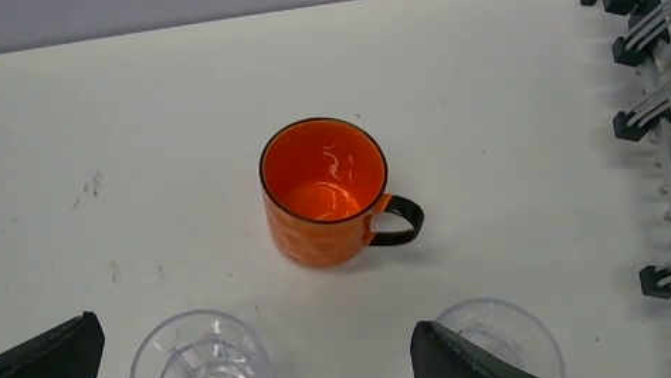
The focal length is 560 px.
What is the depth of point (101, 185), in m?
0.487
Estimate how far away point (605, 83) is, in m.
0.520
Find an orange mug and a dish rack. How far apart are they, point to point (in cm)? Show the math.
Orange mug: at (324, 168), depth ≈ 44.4 cm
Dish rack: at (670, 7), depth ≈ 41.1 cm
Gap across the image ≈ 28.1 cm
Depth gap = 44.4 - 41.1 = 3.3 cm
Total distance = sqrt(gap across the image^2 + depth gap^2) = sqrt(28.1^2 + 3.3^2) = 28.3 cm
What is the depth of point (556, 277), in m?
0.443
